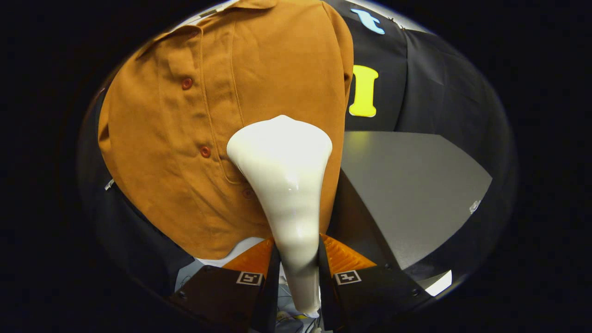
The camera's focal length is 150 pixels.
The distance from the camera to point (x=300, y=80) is 0.138 m.
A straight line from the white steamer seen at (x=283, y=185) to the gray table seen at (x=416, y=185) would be 0.207 m long.
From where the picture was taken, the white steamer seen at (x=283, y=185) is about 0.119 m away.
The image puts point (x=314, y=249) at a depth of 0.112 m.
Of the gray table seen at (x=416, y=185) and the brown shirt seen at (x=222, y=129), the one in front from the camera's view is the brown shirt.
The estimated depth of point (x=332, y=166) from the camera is 0.205 m.
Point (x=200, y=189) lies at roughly 0.176 m from the camera.
